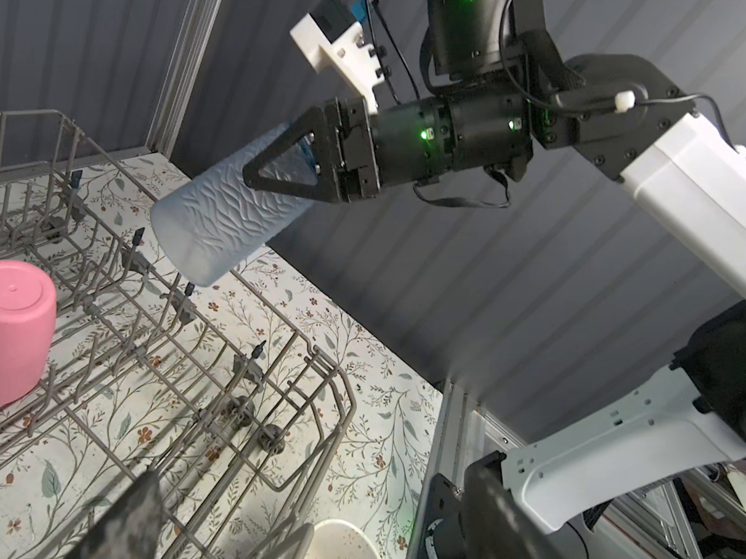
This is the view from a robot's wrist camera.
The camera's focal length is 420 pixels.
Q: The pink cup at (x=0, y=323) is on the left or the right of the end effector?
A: left
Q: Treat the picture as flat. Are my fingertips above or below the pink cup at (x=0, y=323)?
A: below
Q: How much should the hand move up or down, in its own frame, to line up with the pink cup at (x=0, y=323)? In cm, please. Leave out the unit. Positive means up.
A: -9.0
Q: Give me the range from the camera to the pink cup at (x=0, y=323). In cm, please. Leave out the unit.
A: 30.4
